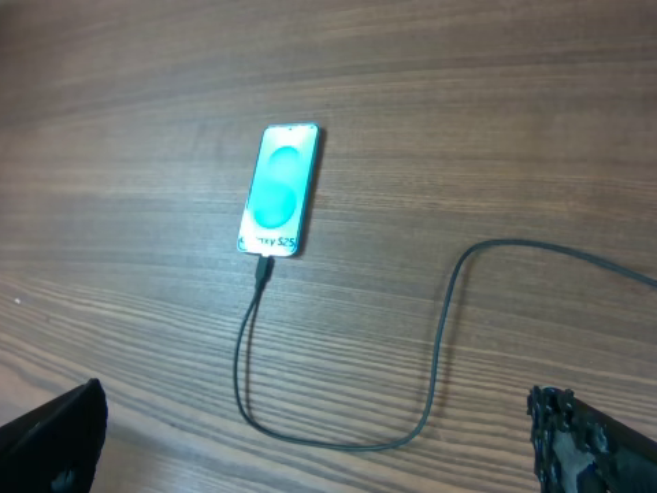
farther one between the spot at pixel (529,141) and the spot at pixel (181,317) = The spot at pixel (181,317).
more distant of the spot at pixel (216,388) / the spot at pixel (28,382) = The spot at pixel (28,382).
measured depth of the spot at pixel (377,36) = 0.490 m.
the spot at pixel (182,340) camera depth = 0.461 m.
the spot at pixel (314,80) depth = 0.503 m.
